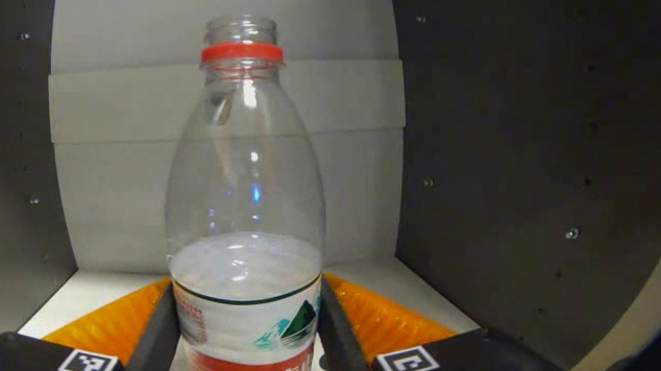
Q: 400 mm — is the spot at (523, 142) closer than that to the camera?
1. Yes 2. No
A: 1
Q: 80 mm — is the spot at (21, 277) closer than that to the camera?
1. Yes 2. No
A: 2
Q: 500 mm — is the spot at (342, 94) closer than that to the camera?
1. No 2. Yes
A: 2
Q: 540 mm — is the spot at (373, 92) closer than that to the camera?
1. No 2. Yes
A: 2
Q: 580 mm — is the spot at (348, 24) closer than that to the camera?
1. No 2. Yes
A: 2
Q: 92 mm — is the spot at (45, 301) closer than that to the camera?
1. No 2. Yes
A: 1
